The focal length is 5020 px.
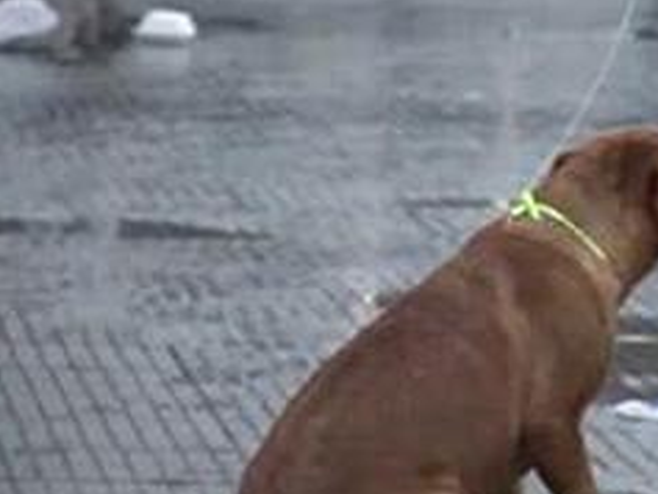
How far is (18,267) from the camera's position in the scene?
482 inches

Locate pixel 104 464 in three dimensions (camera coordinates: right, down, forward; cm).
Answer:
(-44, 42, 980)

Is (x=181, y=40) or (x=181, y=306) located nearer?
(x=181, y=306)

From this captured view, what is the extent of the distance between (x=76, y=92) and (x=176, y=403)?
5.46 metres

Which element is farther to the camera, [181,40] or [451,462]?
[181,40]

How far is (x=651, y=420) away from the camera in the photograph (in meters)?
10.5

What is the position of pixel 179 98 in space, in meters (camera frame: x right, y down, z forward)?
(-0.47, -0.47, 15.84)

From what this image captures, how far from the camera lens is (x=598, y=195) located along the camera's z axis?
336 inches

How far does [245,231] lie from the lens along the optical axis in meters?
13.0

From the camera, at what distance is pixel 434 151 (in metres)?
14.7

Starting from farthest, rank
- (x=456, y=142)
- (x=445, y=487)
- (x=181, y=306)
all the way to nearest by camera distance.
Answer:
(x=456, y=142) > (x=181, y=306) > (x=445, y=487)

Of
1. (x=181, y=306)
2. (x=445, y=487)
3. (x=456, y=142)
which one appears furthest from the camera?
(x=456, y=142)

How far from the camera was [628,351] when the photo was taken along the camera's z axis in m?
11.3

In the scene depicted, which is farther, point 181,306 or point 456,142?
point 456,142

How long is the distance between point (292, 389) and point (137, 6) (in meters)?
7.98

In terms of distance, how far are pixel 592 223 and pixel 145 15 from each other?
9.44m

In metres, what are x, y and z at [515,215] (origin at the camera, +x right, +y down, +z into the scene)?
(0.32, -0.05, 8.51)

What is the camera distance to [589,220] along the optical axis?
8499mm

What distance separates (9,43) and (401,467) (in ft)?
30.2

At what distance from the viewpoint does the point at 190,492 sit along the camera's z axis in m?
9.54

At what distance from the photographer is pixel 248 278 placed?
1218 cm

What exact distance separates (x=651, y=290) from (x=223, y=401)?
1.88 meters

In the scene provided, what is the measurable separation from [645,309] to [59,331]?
56.5 inches
